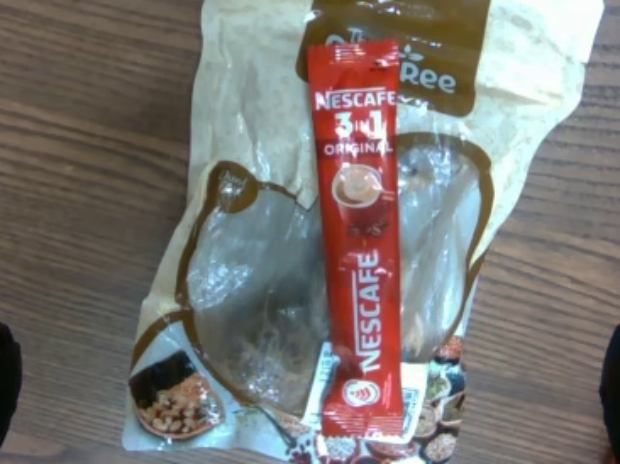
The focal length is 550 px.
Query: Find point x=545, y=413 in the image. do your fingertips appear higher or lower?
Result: Higher.
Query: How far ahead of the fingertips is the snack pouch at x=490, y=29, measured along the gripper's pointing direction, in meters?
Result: Approximately 0.147 meters.
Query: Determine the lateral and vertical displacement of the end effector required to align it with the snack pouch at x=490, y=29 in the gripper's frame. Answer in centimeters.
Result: 7.5 centimeters to the right, 2.3 centimeters up.
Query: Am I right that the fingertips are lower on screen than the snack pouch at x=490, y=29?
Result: Yes.
